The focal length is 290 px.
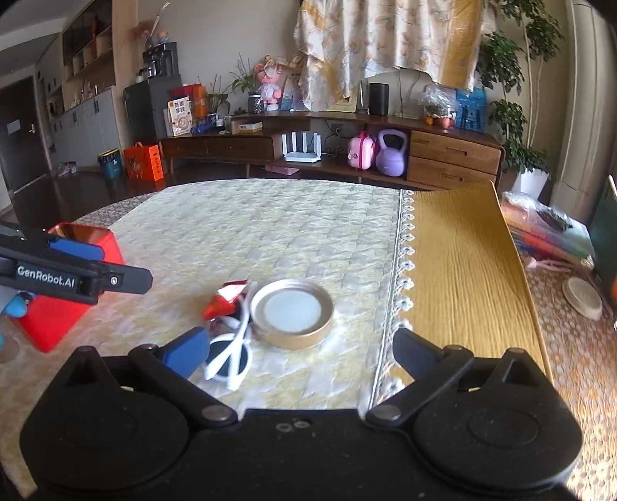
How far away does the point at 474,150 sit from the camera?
119.7 centimetres

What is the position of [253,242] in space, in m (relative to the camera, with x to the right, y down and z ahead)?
(-0.069, -0.029, 0.397)

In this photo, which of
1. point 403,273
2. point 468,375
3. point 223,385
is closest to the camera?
point 468,375

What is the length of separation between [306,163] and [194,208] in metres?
1.39

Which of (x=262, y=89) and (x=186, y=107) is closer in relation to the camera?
(x=262, y=89)

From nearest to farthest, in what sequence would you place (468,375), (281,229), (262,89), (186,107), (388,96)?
(468,375) → (281,229) → (388,96) → (262,89) → (186,107)

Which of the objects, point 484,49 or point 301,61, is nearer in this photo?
point 484,49

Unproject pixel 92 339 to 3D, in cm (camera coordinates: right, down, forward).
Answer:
(-23.3, 8.5, 24.9)

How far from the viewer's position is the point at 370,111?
5.185ft

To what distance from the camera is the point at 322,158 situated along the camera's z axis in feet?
5.91

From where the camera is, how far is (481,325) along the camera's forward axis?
0.835 ft

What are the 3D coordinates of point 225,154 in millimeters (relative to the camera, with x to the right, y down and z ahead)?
(-552, -779, 1906)

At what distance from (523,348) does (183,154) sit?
94.57 inches

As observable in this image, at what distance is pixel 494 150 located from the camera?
3.750ft

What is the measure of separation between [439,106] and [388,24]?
0.59 m

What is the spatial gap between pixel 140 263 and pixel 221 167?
2037 millimetres

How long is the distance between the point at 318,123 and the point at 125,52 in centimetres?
224.7

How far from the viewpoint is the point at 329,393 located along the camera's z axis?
211mm

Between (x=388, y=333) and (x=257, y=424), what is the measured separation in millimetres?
227

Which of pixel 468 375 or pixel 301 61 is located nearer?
pixel 468 375

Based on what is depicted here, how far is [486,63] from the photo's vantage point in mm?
999

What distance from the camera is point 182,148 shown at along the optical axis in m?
2.04

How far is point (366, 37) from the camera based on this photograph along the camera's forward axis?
124.4 cm
